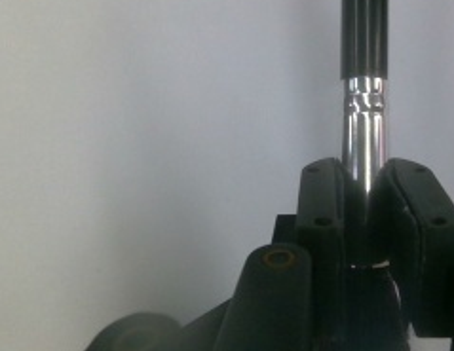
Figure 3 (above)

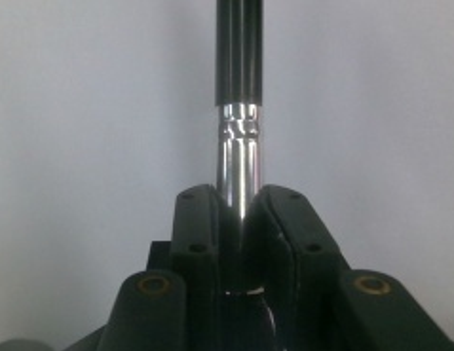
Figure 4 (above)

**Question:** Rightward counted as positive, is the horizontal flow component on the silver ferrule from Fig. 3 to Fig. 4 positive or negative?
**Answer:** negative

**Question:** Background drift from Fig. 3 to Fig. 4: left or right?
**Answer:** left

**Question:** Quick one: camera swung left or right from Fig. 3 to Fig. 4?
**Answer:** right

